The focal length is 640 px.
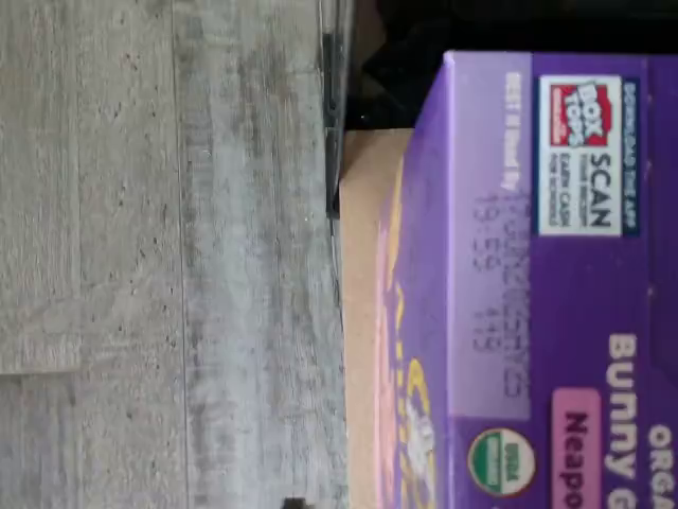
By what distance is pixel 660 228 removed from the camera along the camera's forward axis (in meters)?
0.099

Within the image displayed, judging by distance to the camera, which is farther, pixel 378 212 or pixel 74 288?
pixel 74 288

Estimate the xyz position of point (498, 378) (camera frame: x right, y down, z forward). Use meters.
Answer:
(0.023, 0.017, 0.098)

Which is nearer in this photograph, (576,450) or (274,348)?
(576,450)

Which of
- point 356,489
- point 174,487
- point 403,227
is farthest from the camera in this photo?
point 174,487

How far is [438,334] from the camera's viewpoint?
107mm

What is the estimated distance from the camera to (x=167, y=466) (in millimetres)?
360

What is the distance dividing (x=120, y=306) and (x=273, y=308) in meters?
0.087

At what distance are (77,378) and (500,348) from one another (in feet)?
1.048

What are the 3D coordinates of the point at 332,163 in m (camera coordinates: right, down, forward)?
(-0.009, -0.056, 0.353)

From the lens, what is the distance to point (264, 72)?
38.0cm

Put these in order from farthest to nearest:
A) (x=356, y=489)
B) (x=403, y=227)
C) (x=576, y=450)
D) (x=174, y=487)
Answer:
1. (x=174, y=487)
2. (x=356, y=489)
3. (x=403, y=227)
4. (x=576, y=450)

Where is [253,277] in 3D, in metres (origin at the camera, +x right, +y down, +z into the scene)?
(-0.055, 0.007, 0.371)

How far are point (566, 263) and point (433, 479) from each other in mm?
44

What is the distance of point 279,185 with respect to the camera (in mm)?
375

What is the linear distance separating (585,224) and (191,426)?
1.009ft

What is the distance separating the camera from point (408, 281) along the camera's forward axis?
14.3 centimetres

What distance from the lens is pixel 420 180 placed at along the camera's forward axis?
5.12 inches

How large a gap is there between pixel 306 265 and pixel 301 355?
0.052 meters

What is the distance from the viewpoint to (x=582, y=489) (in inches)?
3.79

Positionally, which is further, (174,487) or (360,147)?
(174,487)

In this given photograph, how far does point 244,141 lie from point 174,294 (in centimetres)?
9.8

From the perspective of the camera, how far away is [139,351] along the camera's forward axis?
364mm
